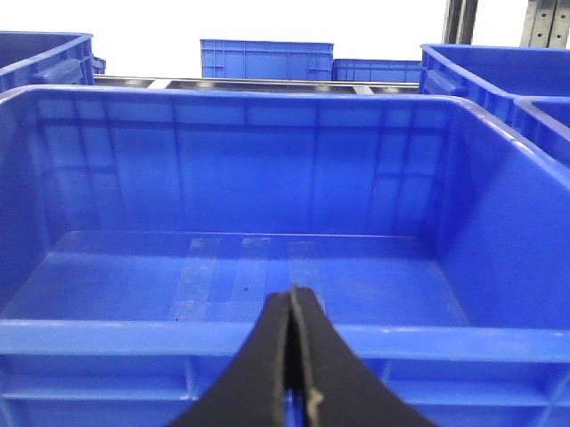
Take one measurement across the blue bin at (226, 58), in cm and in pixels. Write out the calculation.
Real span ≈ 30.9 cm
Edges: (202, 58), (332, 62)
Span in pixels = √((332 - 202)² + (62 - 58)²) = 130 px
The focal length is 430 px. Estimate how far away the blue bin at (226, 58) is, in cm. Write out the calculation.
Distance from the camera = focal length · real span / span in pixels = 430 · 30.9 / 130 = 102.2 cm
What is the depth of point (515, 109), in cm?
40.1
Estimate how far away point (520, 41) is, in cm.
107.5
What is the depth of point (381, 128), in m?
0.41
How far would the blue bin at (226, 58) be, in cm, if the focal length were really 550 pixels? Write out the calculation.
Distance from the camera = focal length · real span / span in pixels = 550 · 30.9 / 130 = 130.7 cm
